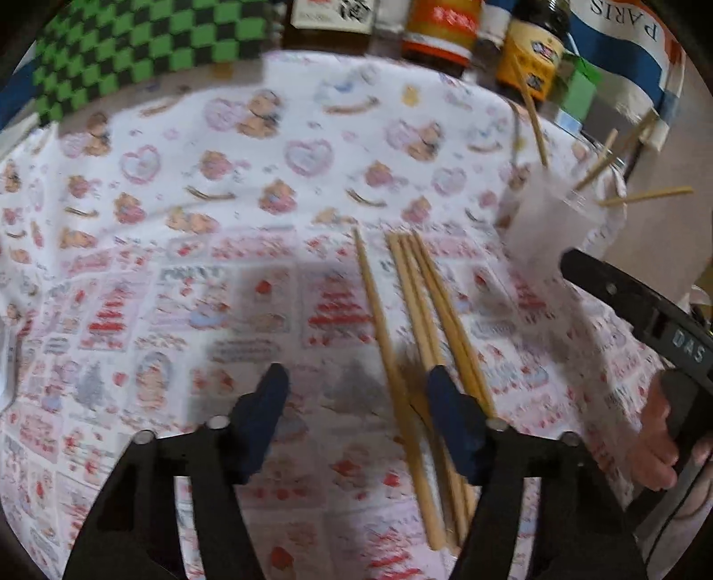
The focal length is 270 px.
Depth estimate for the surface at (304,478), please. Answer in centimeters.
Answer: 11.0
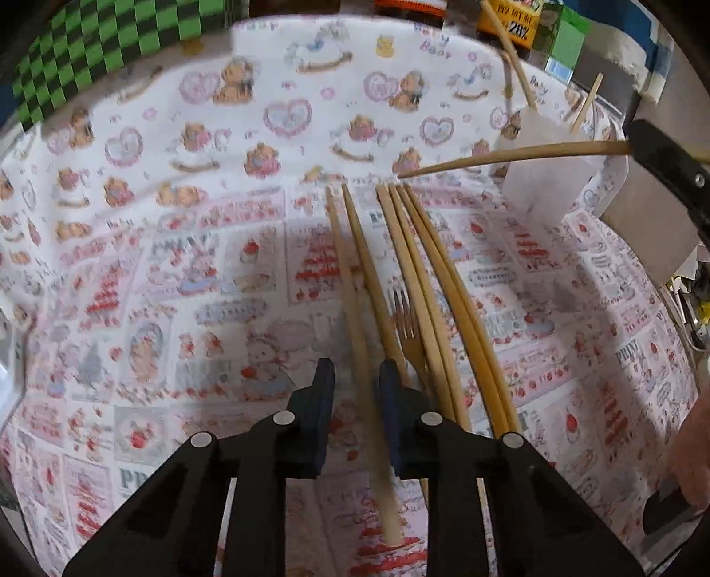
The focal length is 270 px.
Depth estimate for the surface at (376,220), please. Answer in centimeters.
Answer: 20.1
